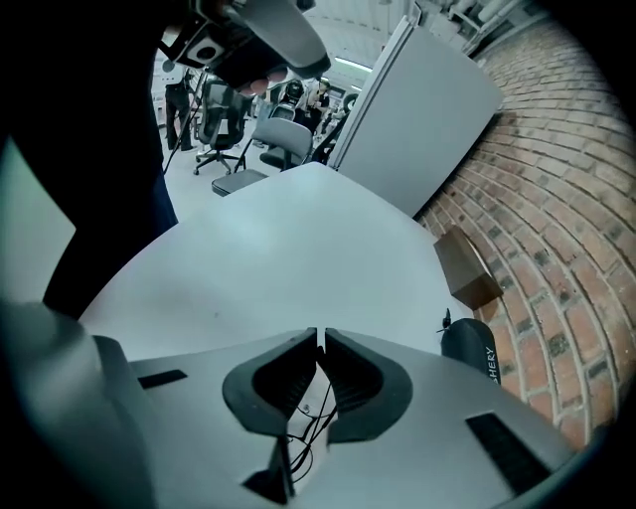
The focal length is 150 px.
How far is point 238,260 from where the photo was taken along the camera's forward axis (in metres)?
0.156

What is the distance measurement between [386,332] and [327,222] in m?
0.198

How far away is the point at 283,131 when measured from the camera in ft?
2.407

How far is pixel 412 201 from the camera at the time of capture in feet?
2.270

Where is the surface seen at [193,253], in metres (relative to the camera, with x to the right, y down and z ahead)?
(-0.144, -0.003, 0.138)

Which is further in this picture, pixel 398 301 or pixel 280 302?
pixel 398 301

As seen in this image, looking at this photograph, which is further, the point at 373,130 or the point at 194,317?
the point at 373,130

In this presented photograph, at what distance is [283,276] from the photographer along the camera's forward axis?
0.546 ft

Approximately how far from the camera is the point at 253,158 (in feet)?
5.409

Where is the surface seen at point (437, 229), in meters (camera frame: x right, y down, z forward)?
(0.548, -0.126, 0.598)

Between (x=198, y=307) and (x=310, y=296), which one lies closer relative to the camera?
(x=198, y=307)

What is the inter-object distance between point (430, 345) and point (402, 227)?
0.318m

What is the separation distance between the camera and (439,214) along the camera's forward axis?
2.039ft

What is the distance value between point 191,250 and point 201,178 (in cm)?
163.9

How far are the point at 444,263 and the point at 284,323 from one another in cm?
42.6

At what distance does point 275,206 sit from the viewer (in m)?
0.241

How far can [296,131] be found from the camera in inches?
28.94

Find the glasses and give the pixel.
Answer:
(316, 409)
